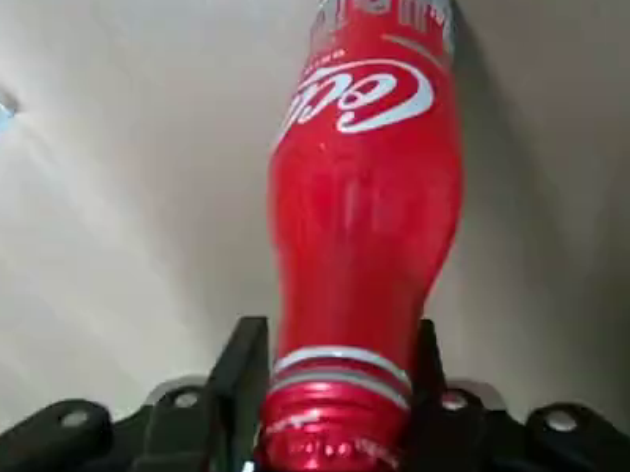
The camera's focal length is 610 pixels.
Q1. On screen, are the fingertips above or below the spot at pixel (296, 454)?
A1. above

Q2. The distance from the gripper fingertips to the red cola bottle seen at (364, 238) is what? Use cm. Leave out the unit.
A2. 4.2

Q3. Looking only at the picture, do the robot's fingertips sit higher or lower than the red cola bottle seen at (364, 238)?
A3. lower

